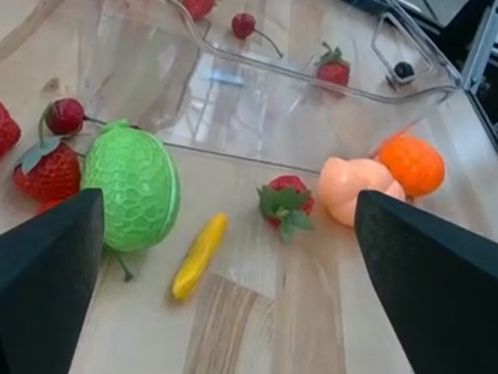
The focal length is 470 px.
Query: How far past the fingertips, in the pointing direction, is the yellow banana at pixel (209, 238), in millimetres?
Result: 93 millimetres.
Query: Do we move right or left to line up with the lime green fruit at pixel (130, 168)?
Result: Left.
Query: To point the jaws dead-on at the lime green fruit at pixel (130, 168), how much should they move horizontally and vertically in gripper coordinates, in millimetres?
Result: 37 millimetres to the left; 32 millimetres down.
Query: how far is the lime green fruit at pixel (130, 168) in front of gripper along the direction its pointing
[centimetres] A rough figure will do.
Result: 9 centimetres.
